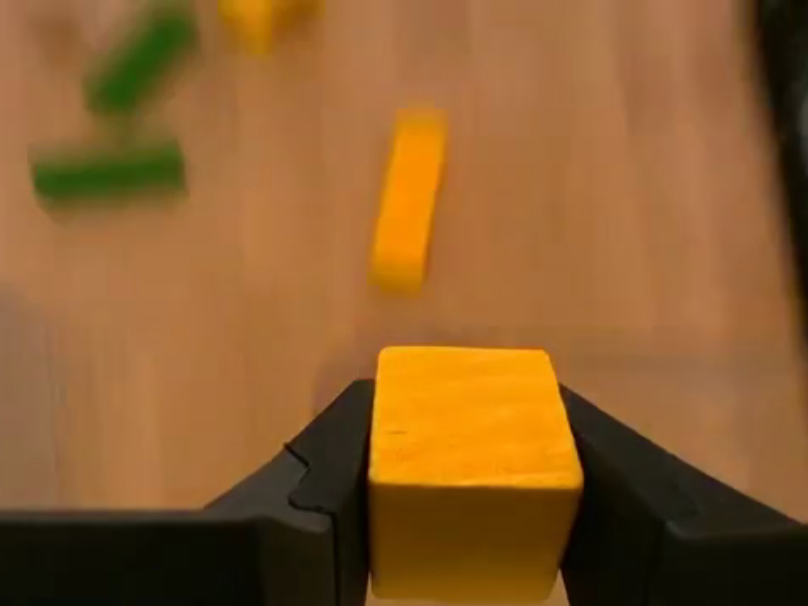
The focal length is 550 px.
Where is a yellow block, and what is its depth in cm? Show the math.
Pixel: (398, 263)
Endpoints: (383, 195), (433, 204)
Size in pixels = sqrt((433 - 383)**2 + (204 - 195)**2) = 51 px
Actual size ~ 3.1 cm
Distance from the camera = focal length * actual size / size in pixels = 550 * 3.1 / 51 = 33.4 cm
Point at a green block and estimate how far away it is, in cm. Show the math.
Pixel: (138, 65)
Endpoints: (122, 42), (162, 81)
Size in pixels = sqrt((162 - 122)**2 + (81 - 42)**2) = 56 px
Actual size ~ 3.6 cm
Distance from the camera = focal length * actual size / size in pixels = 550 * 3.6 / 56 = 35.4 cm
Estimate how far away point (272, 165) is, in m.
0.340
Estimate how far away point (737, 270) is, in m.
0.373
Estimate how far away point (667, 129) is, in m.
0.389
